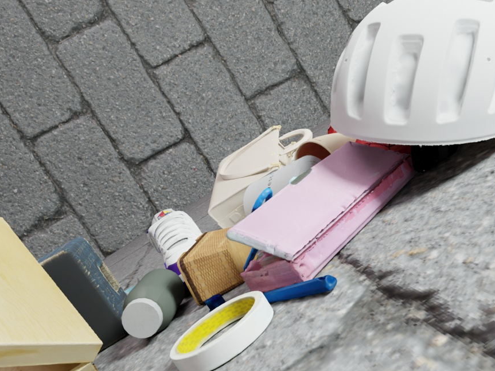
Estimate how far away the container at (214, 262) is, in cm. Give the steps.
Edge pixels: (185, 282), (250, 247)
Real size across the view ≈ 9.1 cm
Size in the image = √((250 - 185)² + (282 - 247)²) = 74 px
Focal length ≈ 530 px
Depth = focal length · real size / size in the image = 530 · 9.1 / 74 = 65.2 cm
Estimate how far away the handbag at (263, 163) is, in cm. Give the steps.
Edge pixels: (305, 128), (221, 227)
Real size across the view ≈ 22.6 cm
Size in the image = √((305 - 221)² + (227 - 128)²) = 130 px
Depth = focal length · real size / size in the image = 530 · 22.6 / 130 = 92.1 cm
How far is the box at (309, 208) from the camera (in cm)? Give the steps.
Edge pixels: (243, 279), (407, 154)
Real size across the view ≈ 22.0 cm
Size in the image = √((407 - 243)² + (279 - 154)²) = 206 px
Depth = focal length · real size / size in the image = 530 · 22.0 / 206 = 56.6 cm
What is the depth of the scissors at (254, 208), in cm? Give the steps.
Edge pixels: (294, 176), (243, 271)
Real size across the view ≈ 12.4 cm
Size in the image = √((294 - 243)² + (271 - 176)²) = 108 px
Depth = focal length · real size / size in the image = 530 · 12.4 / 108 = 60.9 cm
